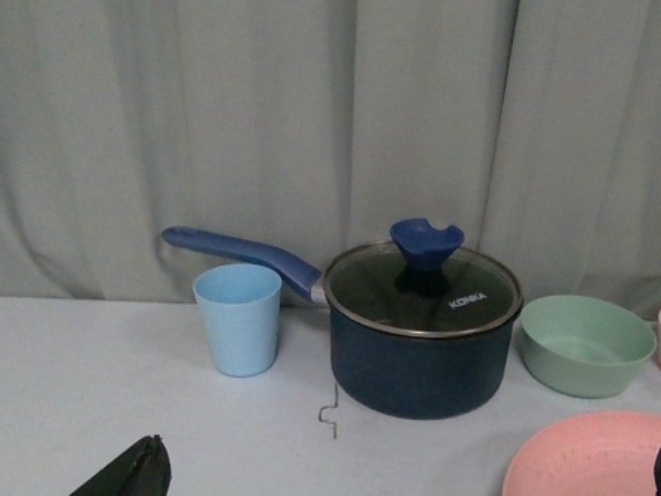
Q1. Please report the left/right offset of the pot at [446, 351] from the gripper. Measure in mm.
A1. 69 mm right, more or less.

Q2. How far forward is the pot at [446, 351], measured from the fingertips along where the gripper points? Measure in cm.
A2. 30.7 cm forward.

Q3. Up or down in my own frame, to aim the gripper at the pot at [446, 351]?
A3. The gripper should go down.

